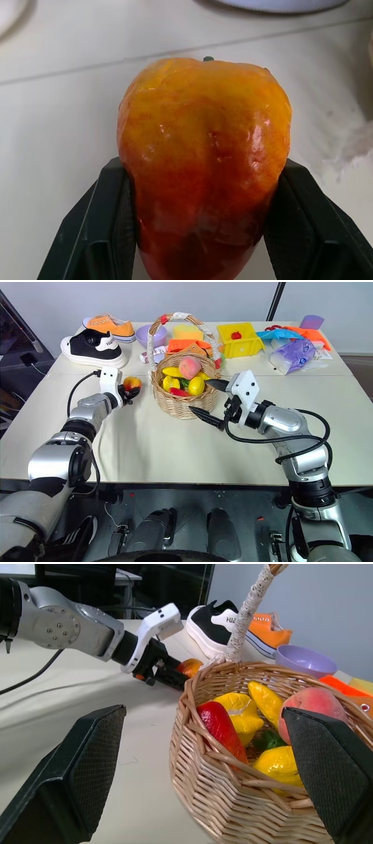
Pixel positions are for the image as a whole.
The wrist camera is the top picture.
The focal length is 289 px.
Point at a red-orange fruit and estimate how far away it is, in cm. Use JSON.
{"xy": [203, 168], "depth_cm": 6.9}
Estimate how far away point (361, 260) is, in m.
0.058
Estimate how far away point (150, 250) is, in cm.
7.8
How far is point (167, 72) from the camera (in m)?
0.080
